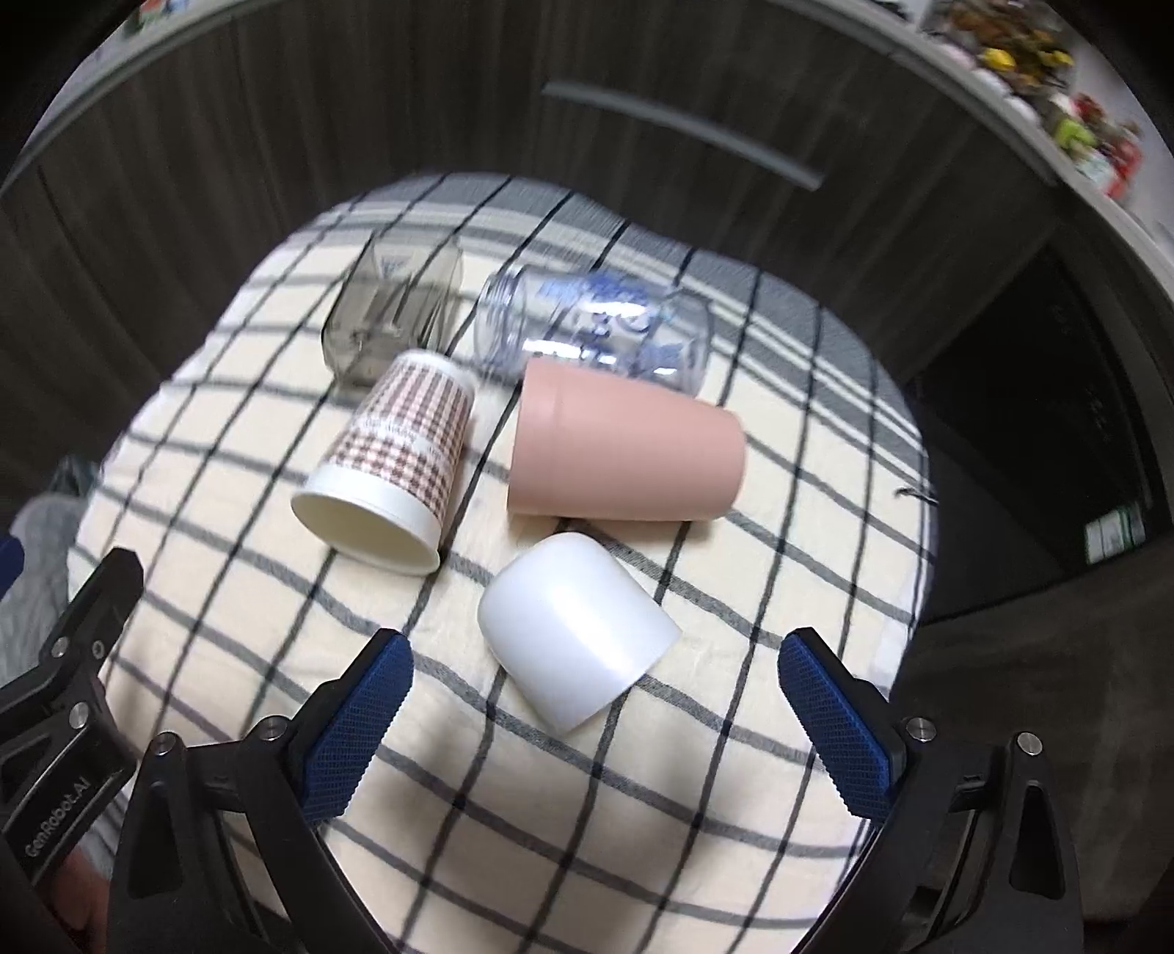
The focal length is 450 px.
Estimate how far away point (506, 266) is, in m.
0.298
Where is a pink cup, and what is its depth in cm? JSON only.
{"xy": [624, 456], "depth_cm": 18.6}
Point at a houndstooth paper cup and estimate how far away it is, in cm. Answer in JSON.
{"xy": [397, 470], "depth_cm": 16.8}
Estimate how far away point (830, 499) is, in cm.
26.6
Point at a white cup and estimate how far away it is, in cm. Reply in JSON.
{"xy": [577, 632], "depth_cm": 15.3}
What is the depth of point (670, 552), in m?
0.238
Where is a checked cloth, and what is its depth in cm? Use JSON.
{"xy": [661, 808], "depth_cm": 18.7}
